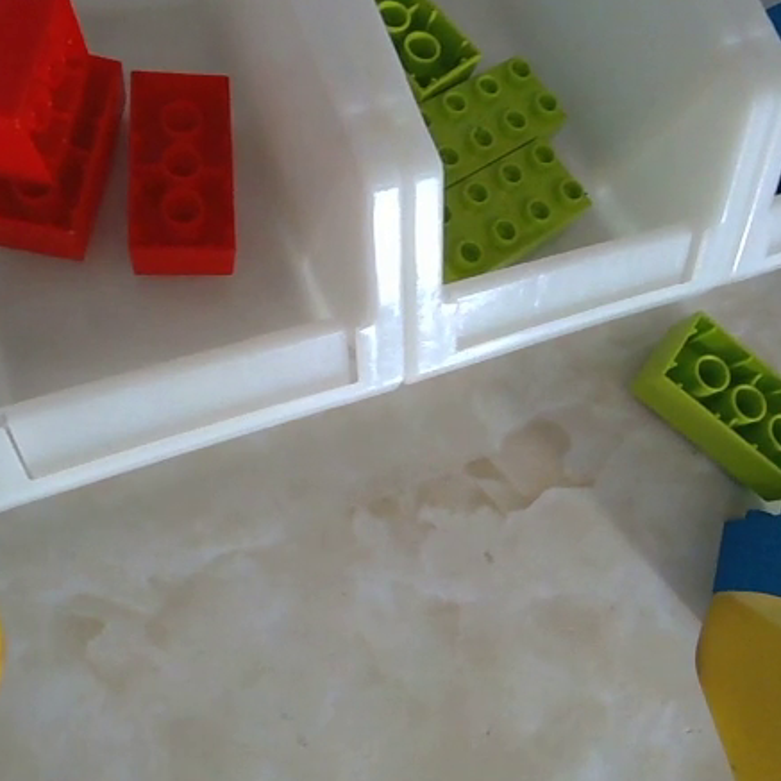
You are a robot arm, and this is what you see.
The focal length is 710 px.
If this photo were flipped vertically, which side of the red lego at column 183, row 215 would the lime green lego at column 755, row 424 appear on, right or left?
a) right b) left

a)

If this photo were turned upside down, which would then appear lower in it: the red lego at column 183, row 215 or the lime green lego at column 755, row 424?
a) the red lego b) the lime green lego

a)

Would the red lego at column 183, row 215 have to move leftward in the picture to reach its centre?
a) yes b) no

b)

